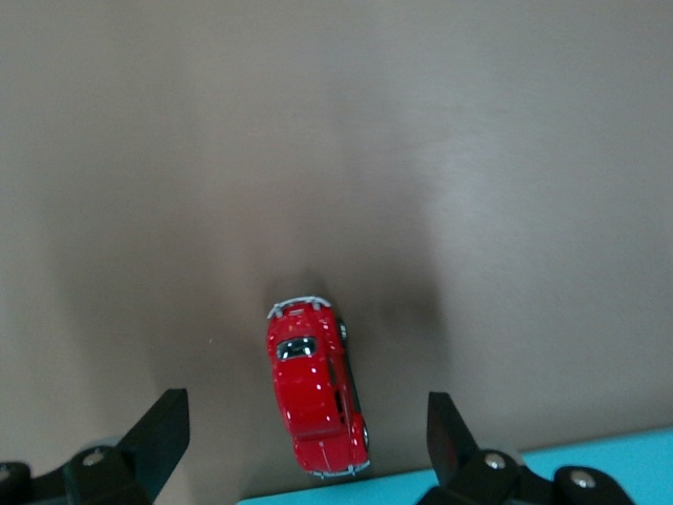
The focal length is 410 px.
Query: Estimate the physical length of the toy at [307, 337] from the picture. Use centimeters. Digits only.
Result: 10.7
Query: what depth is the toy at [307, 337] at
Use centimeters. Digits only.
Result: 23.0
